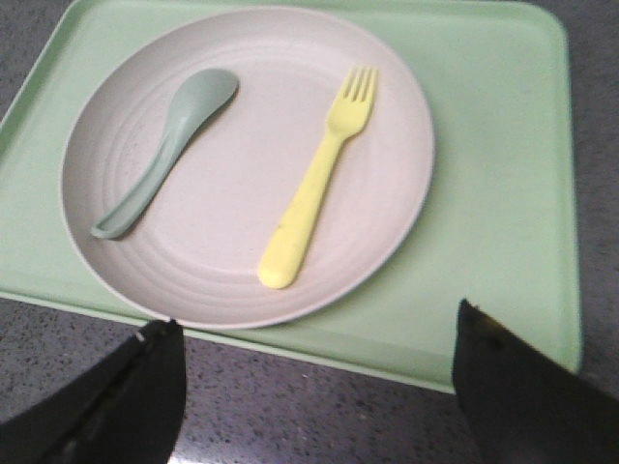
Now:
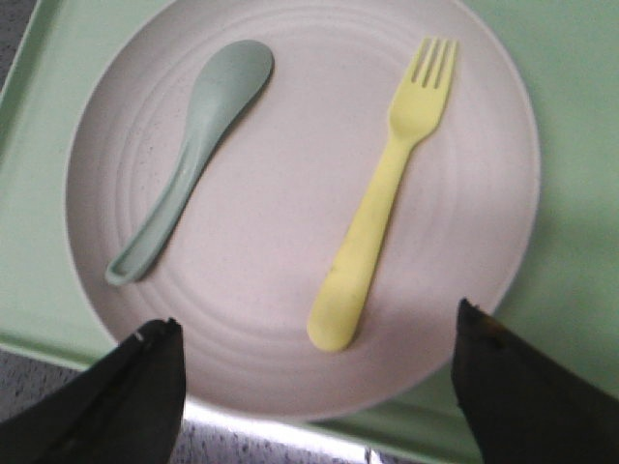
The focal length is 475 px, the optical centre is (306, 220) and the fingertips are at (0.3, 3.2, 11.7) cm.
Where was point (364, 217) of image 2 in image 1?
[305, 189]
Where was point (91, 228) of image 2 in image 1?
[82, 196]
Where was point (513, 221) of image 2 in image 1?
[415, 193]
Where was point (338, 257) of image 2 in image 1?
[284, 217]
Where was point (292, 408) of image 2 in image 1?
[238, 321]
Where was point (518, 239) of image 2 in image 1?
[418, 204]
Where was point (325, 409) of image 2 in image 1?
[266, 319]
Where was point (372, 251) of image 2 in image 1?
[311, 212]
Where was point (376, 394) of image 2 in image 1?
[307, 307]
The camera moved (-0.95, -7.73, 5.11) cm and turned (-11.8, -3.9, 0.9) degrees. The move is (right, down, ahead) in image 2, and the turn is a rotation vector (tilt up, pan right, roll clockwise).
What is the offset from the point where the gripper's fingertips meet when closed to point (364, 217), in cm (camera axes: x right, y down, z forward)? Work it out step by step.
Same point in image 1: (305, 189)
Lens distortion: small
Corrected for the turn = (305, 189) rotated by (11.8, 3.9, -0.9) degrees = (337, 88)
Shift in y = 88 - 217 = -129 px
Pixels from centre = 88 - 220 = -132 px
Depth = (focal length * move down - pixels from centre * move ahead) / shift = (475 * (-7.73) - (-132) * 5.11) / (-129) = (-3671.75 - (-674.52)) / (-129) = -2997.23 / (-129) = 23.2 cm
Right of the camera = (x - centre x) * depth / focal length = (364 - 306) * 23.2 / 475 = 2.8 cm
Down from the camera = (y - centre y) * depth / focal length = (217 - 220) * 23.2 / 475 = -0.1 cm
From the fingertips = (right, down, depth) - fingertips = (2.8, -0.1, 23.2) - (0.3, 3.2, 11.7) = (2.5, -3.3, 11.5) cm
Between the fingers? no
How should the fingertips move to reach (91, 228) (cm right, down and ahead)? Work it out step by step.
Same point in image 1: (82, 196)
Lens distortion: small
Corrected for the turn = (82, 196) rotated by (11.8, 3.9, -0.9) degrees = (113, 101)
Shift in y = 101 - 228 = -127 px
Pixels from centre = 101 - 220 = -119 px
Depth = (focal length * move down - pixels from centre * move ahead) / shift = (475 * (-7.73) - (-119) * 5.11) / (-127) = (-3671.75 - (-608.09)) / (-127) = -3063.66 / (-127) = 24.1 cm
Right of the camera = (x - centre x) * depth / focal length = (91 - 306) * 24.1 / 475 = -10.9 cm
Down from the camera = (y - centre y) * depth / focal length = (228 - 220) * 24.1 / 475 = 0.4 cm
From the fingertips = (right, down, depth) - fingertips = (-10.9, 0.4, 24.1) - (0.3, 3.2, 11.7) = (-11.2, -2.8, 12.4) cm
Between the fingers? no
